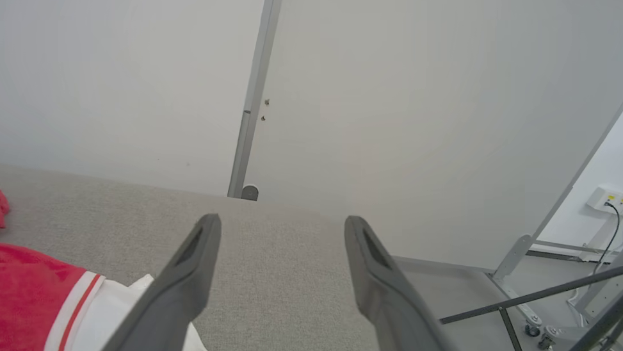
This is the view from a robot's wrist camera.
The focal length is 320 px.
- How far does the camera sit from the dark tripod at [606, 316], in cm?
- Roughly 77.3 cm
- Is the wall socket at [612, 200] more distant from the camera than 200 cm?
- No
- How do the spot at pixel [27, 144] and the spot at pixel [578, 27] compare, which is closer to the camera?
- The spot at pixel [27, 144]
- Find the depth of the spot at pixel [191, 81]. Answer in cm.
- Roughly 60.9 cm
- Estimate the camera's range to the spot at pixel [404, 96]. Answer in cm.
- Roughly 77.3 cm
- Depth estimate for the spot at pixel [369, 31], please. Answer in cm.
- Roughly 68.7 cm
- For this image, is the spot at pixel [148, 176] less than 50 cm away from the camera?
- No
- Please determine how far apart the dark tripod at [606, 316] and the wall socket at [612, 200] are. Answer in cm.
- Roughly 90.3 cm
